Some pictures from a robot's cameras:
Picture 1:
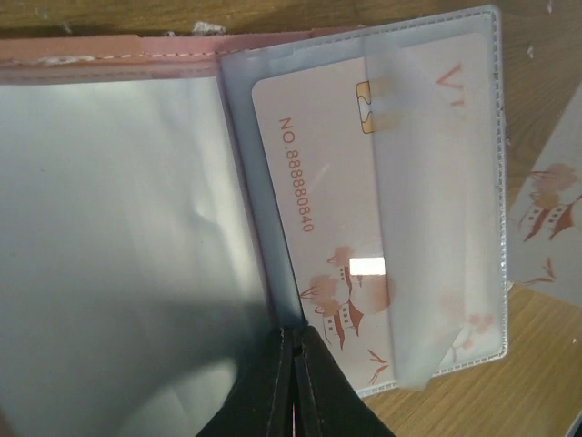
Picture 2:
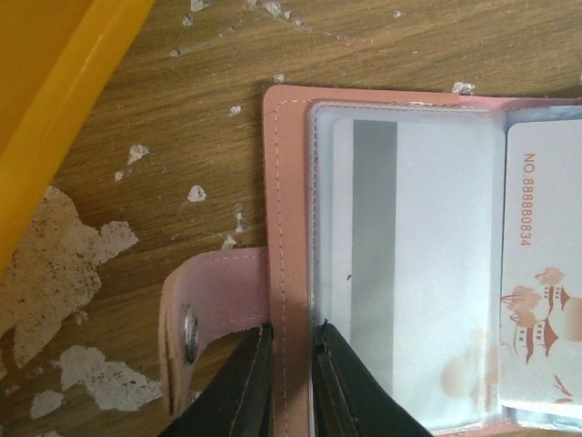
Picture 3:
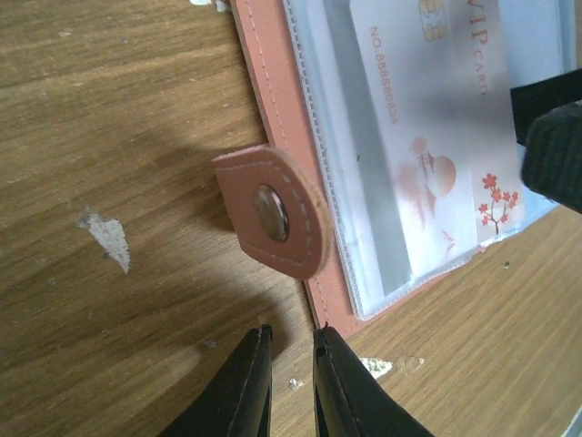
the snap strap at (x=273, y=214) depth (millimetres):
65
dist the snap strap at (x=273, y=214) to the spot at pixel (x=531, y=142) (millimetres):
58
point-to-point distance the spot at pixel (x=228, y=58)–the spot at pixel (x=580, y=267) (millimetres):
218
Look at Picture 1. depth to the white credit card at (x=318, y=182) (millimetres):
86
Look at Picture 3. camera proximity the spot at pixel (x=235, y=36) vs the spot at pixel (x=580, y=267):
spot at pixel (x=235, y=36)
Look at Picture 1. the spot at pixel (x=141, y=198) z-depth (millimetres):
74
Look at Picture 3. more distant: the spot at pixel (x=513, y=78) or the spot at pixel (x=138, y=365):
spot at pixel (x=513, y=78)
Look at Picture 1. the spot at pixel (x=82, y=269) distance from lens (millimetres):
70
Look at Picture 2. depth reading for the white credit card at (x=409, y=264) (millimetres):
101
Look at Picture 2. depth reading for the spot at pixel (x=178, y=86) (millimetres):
93
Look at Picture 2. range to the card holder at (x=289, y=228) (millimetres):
96
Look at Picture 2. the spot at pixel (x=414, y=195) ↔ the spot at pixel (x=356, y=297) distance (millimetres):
33
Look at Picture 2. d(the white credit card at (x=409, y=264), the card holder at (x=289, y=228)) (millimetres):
36
